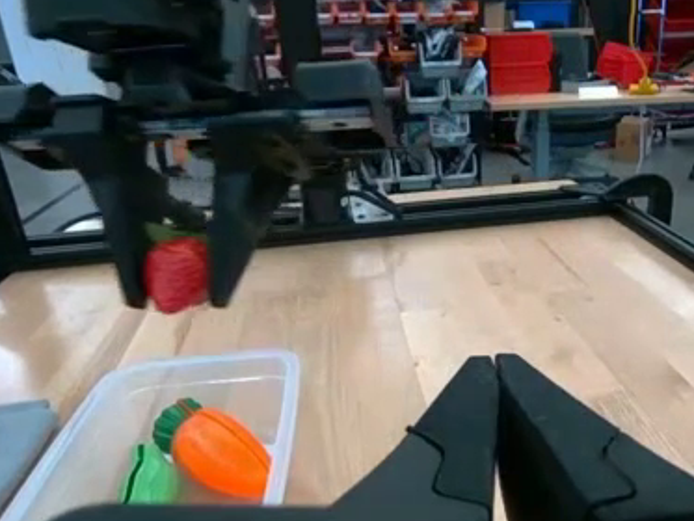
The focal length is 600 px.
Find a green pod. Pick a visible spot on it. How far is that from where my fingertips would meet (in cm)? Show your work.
Where the fingertips would meet: at (492, 379), depth ≈ 10.9 cm
Green pod: at (151, 484), depth ≈ 31.8 cm
Ahead = object depth - fingertip depth = 31.8 - 10.9 = 20.9 cm
Right of the fingertips ≈ -16.1 cm
Down from the fingertips ≈ 9.2 cm
Distance = √(ahead² + right² + down²) = √(20.9² + (-16.1)² + 9.2²) = 27.9 cm
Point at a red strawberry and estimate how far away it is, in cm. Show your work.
Position in the image: (175, 263)
Opposite edges: (176, 239), (176, 311)
Span in the image = 311 - 239 = 72 px
Physical span ≈ 3.2 cm
Distance from the camera = focal length × physical span / span in the image = 600 × 3.2 / 72 = 26.7 cm
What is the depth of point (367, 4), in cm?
238.1
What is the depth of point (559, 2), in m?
4.135
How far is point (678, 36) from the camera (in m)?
4.088
